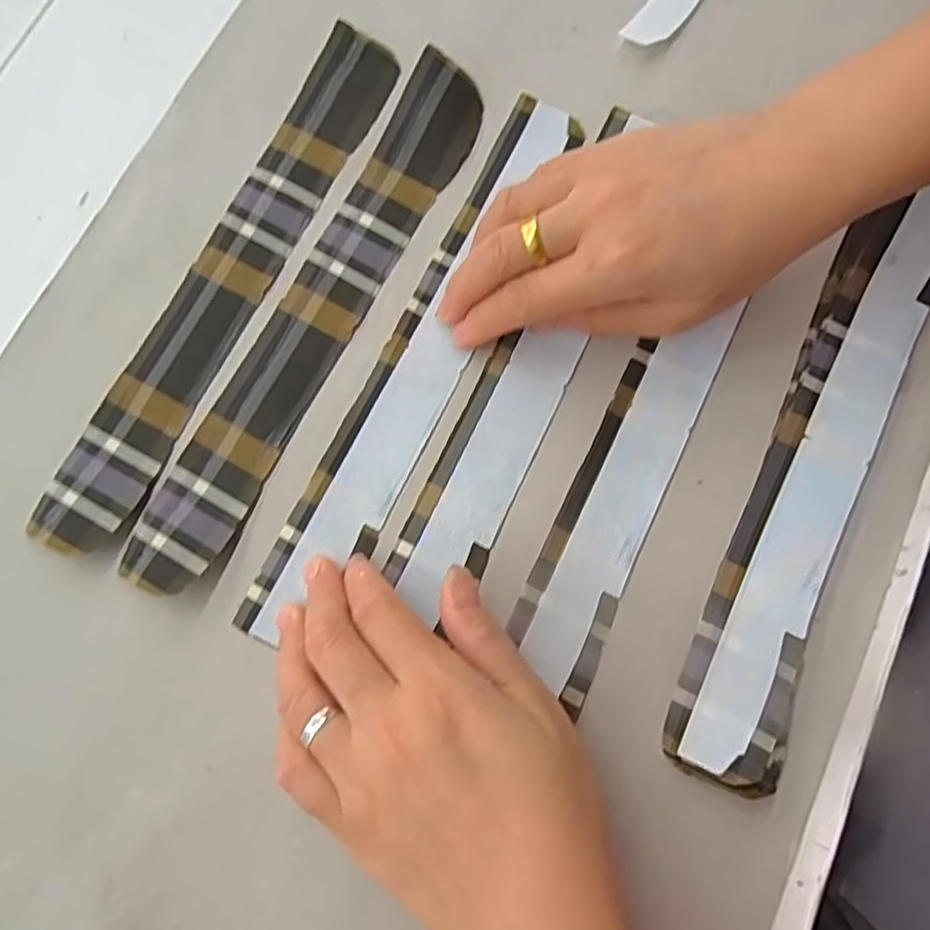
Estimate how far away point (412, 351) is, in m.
0.286
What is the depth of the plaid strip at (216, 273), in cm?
29.2
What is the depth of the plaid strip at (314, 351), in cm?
28.7
